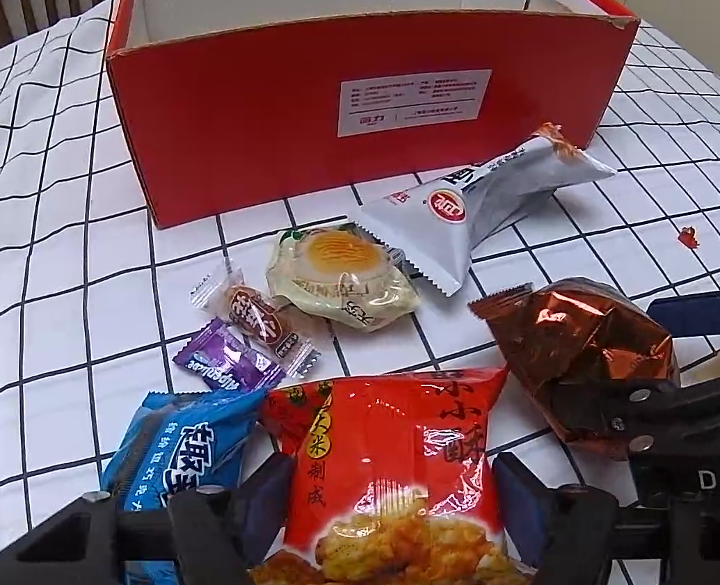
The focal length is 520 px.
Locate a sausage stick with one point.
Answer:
[712, 366]

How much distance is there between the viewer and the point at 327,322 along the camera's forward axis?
0.761ft

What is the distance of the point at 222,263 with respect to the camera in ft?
0.824

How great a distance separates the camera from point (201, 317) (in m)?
0.232

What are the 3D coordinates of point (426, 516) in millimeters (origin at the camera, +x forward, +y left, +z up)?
(122, -17, -56)

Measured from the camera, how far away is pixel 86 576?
0.197 ft

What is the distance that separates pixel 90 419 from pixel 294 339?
0.098 meters

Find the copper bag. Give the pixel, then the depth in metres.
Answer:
[579,355], 0.171 metres

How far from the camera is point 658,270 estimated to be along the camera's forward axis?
0.262 m

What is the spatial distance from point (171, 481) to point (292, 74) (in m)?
0.169

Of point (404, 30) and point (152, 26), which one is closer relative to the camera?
point (404, 30)

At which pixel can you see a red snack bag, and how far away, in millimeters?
[392, 474], 133 millimeters

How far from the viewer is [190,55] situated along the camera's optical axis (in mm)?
188

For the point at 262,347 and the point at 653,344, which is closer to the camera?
the point at 653,344

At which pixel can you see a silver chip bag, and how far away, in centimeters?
(482,202), 23.7 centimeters

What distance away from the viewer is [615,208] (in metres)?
0.291

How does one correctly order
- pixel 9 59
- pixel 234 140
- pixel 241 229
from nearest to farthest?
pixel 234 140 → pixel 241 229 → pixel 9 59

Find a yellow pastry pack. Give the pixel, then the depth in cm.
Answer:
(343, 279), 20.9 cm

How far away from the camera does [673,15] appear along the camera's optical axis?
1.719 m

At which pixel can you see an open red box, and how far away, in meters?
(357, 105), 0.238 meters

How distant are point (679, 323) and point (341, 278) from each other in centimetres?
14.8

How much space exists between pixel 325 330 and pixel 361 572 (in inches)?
4.88

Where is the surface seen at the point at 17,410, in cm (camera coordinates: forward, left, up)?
(19.8, 15.9, -5.0)
